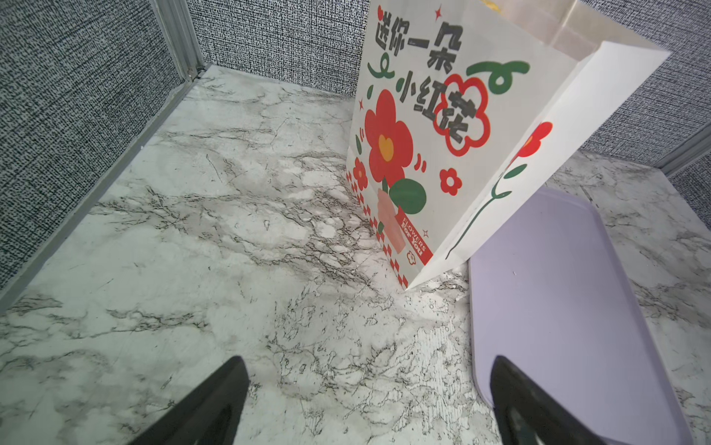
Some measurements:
how much to move the arm left or right and up or down so it lines up with the bag at 490,85
(A) 7.9 centimeters left; 9.3 centimeters down (B) 7.9 centimeters right; 9.3 centimeters down (C) 7.9 centimeters left; 9.3 centimeters up (D) 7.9 centimeters right; 9.3 centimeters up
D
How much do the fingers need to go left or right to get in line with the purple tray at 556,316?
(A) 27.2 centimeters right (B) 27.2 centimeters left
A
How far does the hand need to go straight ahead to be even with the bag at 490,85?
(A) 5.2 centimeters (B) 11.3 centimeters
B
How far forward along the approach axis does the purple tray at 556,316 sit relative to the gripper's fingertips?
(A) 19.8 centimeters (B) 28.7 centimeters
A
